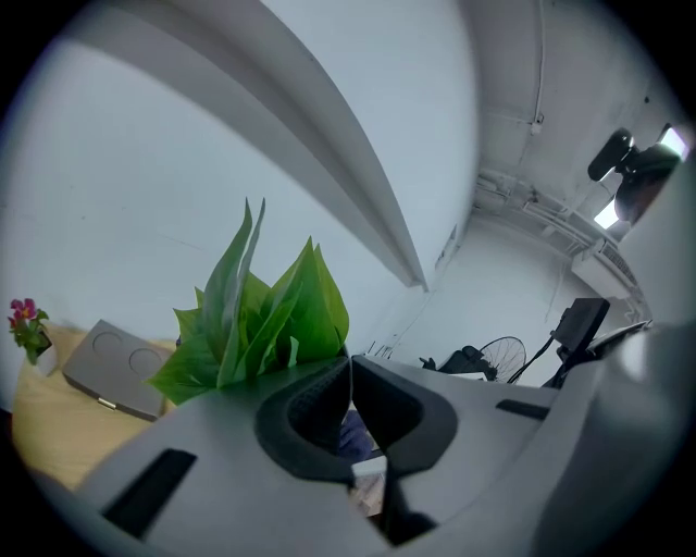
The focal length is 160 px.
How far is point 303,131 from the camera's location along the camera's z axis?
354 millimetres

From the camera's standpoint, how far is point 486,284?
6.243ft

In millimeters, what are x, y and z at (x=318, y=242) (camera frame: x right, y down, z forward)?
(-114, -136, 596)

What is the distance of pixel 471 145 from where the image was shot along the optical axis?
0.930m

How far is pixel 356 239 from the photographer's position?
74.9cm

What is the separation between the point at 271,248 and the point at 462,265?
2.580 m

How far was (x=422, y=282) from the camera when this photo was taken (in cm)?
176.8

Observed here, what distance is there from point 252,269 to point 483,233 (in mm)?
2935

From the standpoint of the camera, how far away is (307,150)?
39.3 cm

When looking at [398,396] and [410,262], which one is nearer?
[398,396]

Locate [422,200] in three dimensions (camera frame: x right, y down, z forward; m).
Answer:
(0.350, -0.371, 0.698)

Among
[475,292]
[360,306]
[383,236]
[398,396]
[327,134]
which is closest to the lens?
[398,396]

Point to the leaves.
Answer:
(261, 316)

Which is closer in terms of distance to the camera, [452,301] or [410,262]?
[410,262]

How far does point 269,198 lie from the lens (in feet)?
1.298

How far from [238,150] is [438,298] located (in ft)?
8.340

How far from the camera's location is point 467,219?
2.011 meters

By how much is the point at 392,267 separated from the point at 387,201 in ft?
2.205
